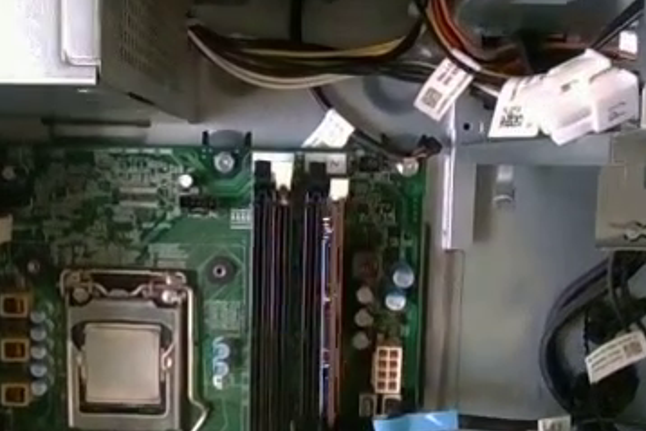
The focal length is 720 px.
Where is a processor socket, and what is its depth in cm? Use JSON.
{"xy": [132, 361], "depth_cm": 28.5}
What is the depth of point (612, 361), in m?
0.261
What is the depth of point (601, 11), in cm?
23.7
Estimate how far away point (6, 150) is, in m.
0.283
